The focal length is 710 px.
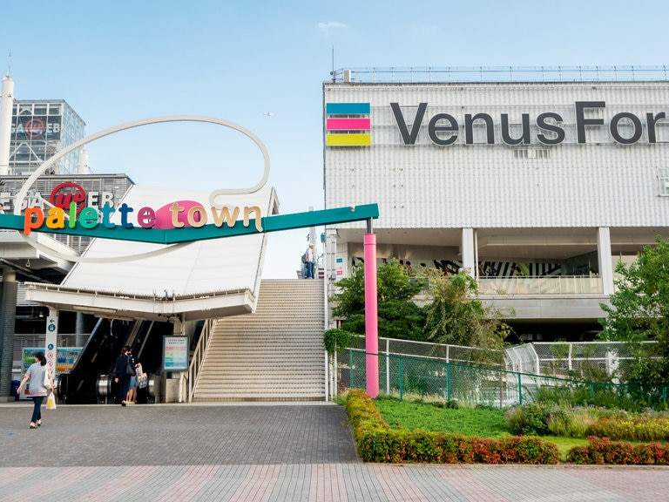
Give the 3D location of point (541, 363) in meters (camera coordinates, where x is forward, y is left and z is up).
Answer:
(20.14, -5.86, -3.20)

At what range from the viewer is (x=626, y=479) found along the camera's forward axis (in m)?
10.7

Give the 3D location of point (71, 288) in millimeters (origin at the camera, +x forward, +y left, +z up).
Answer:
(22732, 8514, -1200)

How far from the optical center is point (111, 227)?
1978 cm

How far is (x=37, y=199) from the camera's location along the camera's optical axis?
27479mm

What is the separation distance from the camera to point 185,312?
23.3m

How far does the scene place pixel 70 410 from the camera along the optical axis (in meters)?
19.4

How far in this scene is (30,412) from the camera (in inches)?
744

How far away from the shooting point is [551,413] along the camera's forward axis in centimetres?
1512

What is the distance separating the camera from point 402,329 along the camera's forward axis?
2473cm

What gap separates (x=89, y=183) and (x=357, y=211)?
24.2 m

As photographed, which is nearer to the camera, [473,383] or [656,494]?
[656,494]

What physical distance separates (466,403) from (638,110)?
24233mm

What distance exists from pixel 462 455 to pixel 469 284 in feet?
43.8

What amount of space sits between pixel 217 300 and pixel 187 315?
2247 millimetres

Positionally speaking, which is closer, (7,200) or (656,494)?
(656,494)

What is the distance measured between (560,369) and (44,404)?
609 inches

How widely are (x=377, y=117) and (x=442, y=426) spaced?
2391 cm

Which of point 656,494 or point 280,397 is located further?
point 280,397

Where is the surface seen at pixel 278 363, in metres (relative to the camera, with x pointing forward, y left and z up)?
(24.81, 1.98, -3.97)

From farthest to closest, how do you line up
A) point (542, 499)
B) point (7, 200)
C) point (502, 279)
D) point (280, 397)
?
point (502, 279) > point (7, 200) > point (280, 397) > point (542, 499)

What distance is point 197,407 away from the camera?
65.8 ft

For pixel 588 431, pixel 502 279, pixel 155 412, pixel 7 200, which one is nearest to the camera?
pixel 588 431
